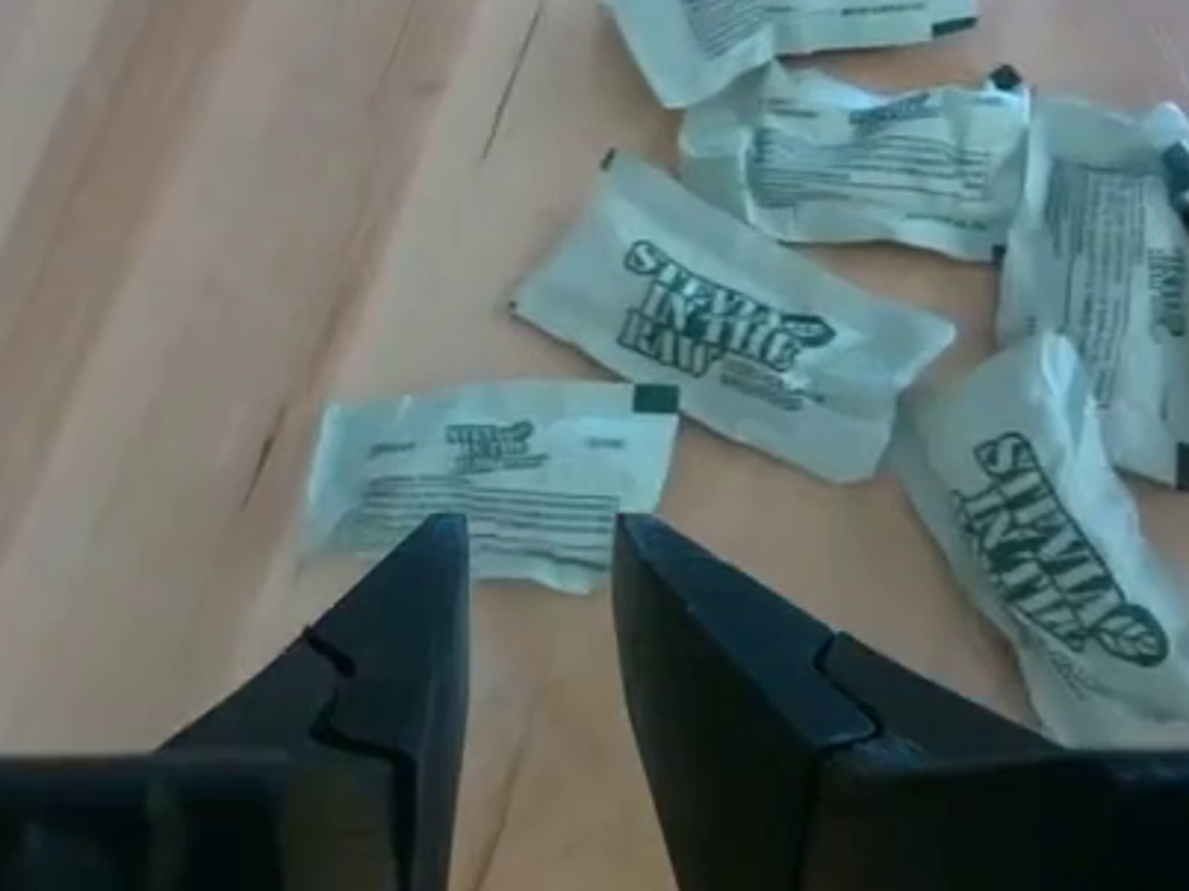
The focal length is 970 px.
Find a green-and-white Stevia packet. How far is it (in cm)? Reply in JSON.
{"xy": [995, 461], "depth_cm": 12.5}
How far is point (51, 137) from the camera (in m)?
0.180
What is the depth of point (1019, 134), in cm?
14.4
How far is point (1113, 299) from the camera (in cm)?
13.1
